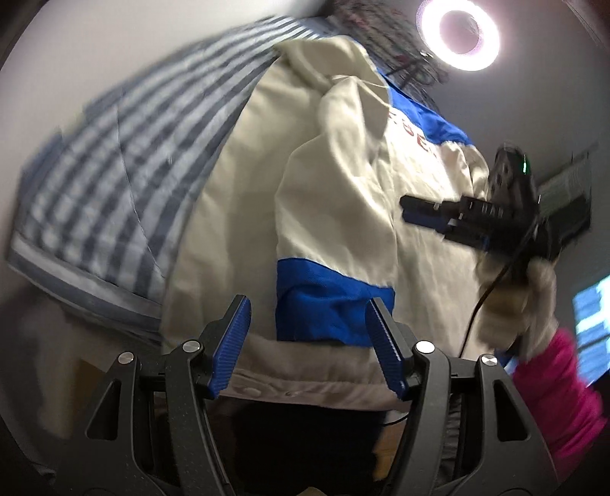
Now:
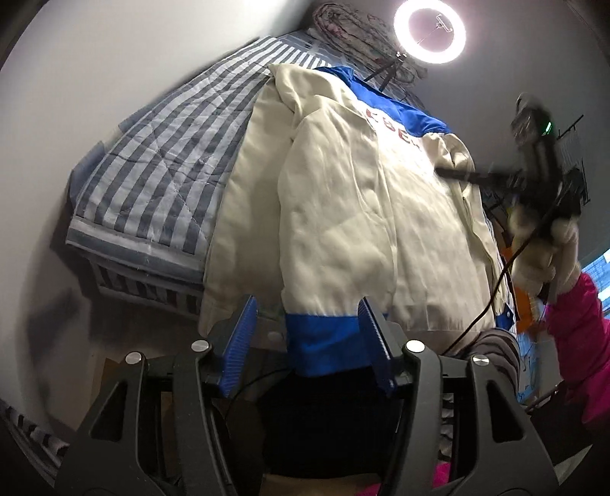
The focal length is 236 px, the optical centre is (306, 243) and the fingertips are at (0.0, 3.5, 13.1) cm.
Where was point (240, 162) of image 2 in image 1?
[222, 164]
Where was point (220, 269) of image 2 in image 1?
[178, 321]
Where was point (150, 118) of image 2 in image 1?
[117, 98]
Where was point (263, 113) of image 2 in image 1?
[264, 98]
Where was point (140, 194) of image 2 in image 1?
[86, 207]
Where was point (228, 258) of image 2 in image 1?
[189, 306]
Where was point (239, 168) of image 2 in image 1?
[218, 173]
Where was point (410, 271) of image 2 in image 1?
[418, 312]
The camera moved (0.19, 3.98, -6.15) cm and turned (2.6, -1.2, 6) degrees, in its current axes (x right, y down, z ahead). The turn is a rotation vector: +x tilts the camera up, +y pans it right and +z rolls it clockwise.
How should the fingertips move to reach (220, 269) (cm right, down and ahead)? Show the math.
Match in image 1: (178, 321)
Lens distortion: too large to triangulate
Depth by eye ≈ 18.7 cm
Right of the camera ≈ -7.1 cm
Down from the camera ≈ 2.2 cm
Offset = (right, down, depth) − fingertips = (-7.1, 2.2, 18.7) − (0.0, 3.5, 13.1) = (-7.1, -1.3, 5.6) cm
Between the fingers? no
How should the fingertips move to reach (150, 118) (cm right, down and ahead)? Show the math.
Match in image 1: (117, 98)
Lens distortion: too large to triangulate
Depth by eye ≈ 19.9 cm
Right of the camera ≈ -18.0 cm
Down from the camera ≈ -14.4 cm
Offset = (right, down, depth) − fingertips = (-18.0, -14.4, 19.9) − (0.0, 3.5, 13.1) = (-18.0, -17.9, 6.8) cm
Between the fingers? no
